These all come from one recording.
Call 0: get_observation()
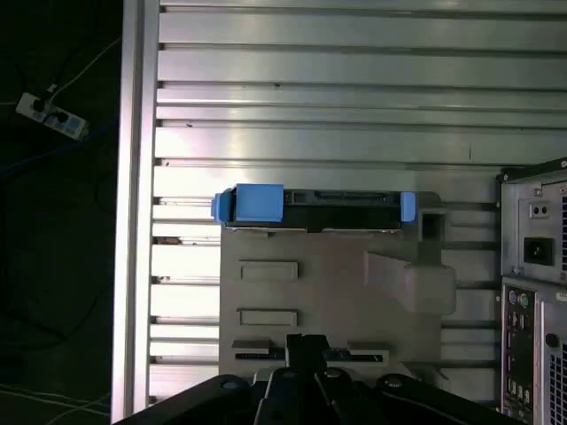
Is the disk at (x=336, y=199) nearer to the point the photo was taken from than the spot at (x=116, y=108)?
Yes.
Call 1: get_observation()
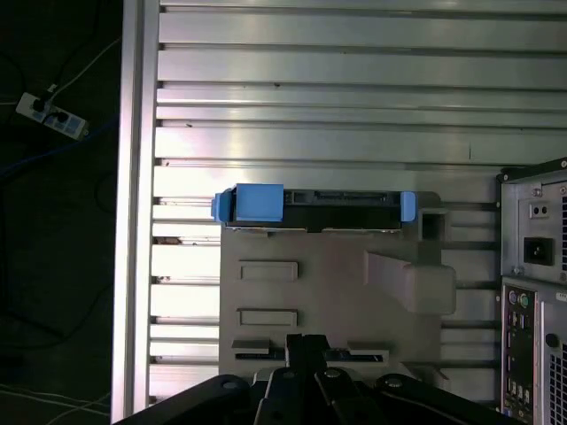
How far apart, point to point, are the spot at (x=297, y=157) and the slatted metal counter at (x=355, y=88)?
Around 9.3 centimeters.
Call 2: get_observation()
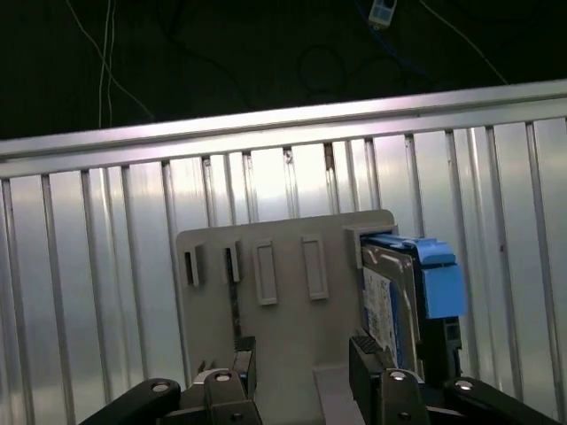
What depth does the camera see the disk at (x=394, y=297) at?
Around 21.9 centimeters.
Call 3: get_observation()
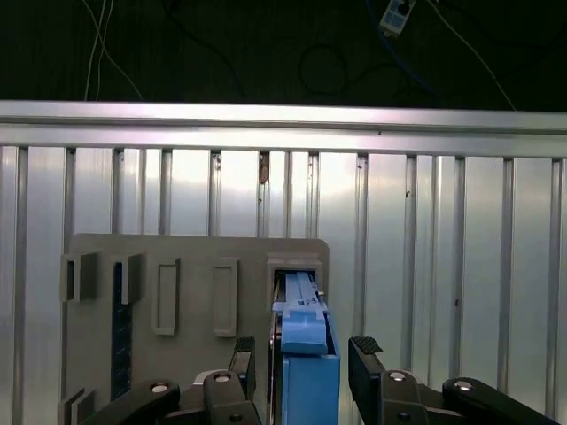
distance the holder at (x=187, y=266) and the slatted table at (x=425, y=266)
Around 19.2 centimeters.
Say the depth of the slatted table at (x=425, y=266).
Around 28.5 centimeters.
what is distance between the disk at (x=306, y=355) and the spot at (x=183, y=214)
Around 18.9 centimeters.
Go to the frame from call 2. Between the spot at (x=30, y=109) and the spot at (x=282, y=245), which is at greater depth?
The spot at (x=30, y=109).
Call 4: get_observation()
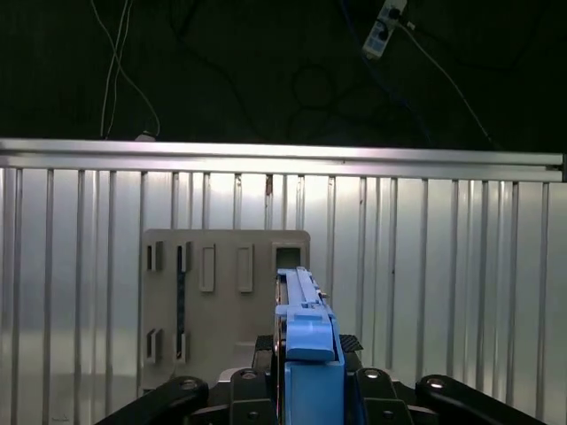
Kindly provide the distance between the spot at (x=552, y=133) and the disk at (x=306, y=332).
Around 153.5 centimeters.
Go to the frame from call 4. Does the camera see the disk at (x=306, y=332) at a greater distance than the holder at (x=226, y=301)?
No.
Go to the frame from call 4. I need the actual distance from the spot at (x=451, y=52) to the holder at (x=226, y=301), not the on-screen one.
Around 128.2 centimeters.
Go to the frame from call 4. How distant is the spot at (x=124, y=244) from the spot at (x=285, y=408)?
Around 38.4 centimeters.
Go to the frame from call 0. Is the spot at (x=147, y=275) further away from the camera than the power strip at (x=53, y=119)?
No.
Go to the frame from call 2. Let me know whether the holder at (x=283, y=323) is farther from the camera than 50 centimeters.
No.
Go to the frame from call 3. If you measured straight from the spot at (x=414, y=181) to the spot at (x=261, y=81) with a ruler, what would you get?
Around 92.9 centimeters.
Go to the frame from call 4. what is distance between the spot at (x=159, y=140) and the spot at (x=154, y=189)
Around 90.1 centimeters.
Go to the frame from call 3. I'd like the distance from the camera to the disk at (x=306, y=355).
Around 12.7 centimeters.
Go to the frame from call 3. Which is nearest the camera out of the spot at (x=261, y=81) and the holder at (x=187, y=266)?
The holder at (x=187, y=266).
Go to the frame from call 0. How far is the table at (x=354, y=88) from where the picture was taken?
Around 35.8 centimeters.
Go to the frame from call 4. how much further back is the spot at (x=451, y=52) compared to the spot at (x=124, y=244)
Around 81.9 centimeters.
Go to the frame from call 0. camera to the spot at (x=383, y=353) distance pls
Around 32.0 centimeters.
